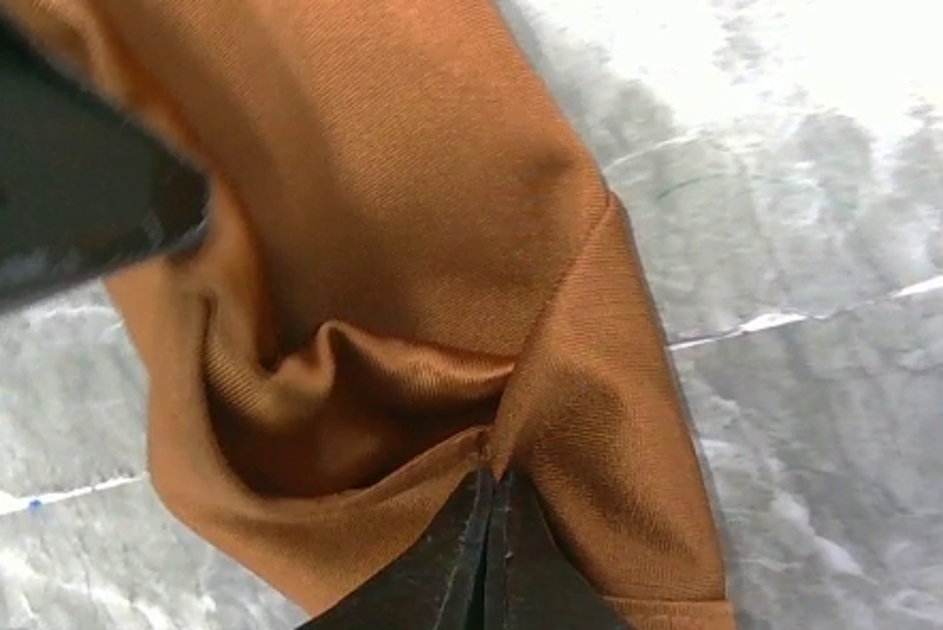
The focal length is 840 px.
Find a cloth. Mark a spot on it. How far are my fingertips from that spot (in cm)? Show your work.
Where the fingertips would meet: at (493, 494), depth: about 14.9 cm
Cloth: at (410, 304), depth: about 14.9 cm
Forward = object depth - fingertip depth = 14.9 - 14.9 = 0.0 cm
Right of the fingertips: about -1.5 cm
Down from the fingertips: about -3.4 cm
Straight-line distance = sqrt(forward^2 + right^2 + down^2) = sqrt(0.0^2 + (-1.5)^2 + (-3.4)^2) = 3.7 cm
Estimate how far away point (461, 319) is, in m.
0.148
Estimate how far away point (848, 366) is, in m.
0.133
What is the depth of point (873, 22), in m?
0.121
